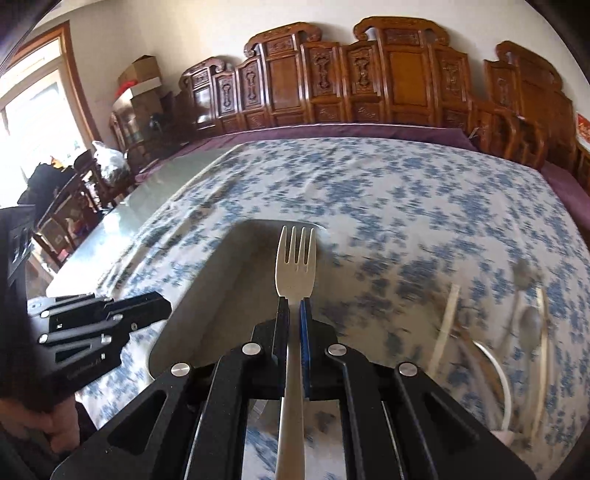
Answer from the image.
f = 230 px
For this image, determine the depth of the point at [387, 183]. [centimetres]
37
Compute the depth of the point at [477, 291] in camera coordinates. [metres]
0.19
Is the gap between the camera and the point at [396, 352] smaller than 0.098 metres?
Nope
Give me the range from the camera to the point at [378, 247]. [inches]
11
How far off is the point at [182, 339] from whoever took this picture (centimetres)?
20
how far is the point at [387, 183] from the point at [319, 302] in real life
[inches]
10
